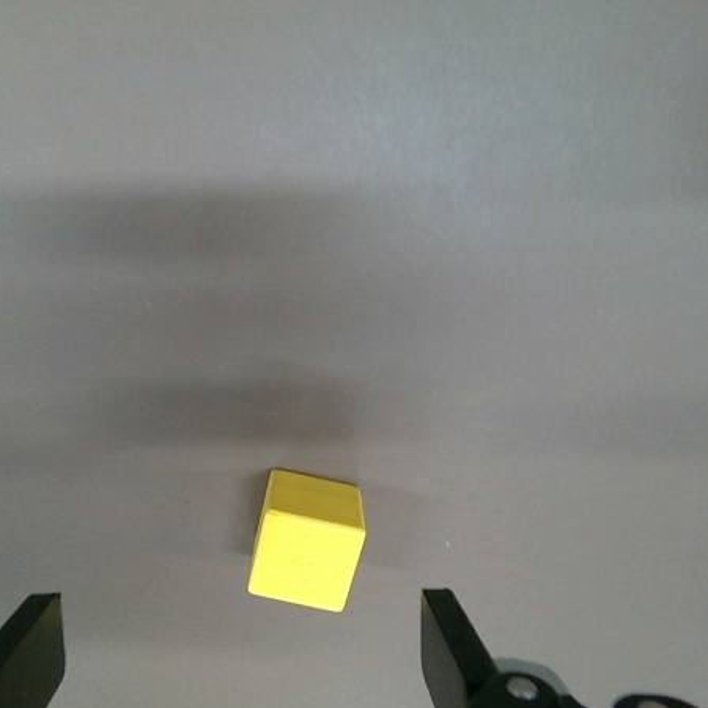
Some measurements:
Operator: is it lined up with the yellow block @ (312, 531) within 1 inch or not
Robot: no
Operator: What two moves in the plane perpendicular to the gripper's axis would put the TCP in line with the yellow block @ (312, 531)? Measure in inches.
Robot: It's 1.0 inches right and 1.1 inches down in the gripper's frame.
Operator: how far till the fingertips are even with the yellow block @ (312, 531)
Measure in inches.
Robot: 5.0 inches along the approach axis.
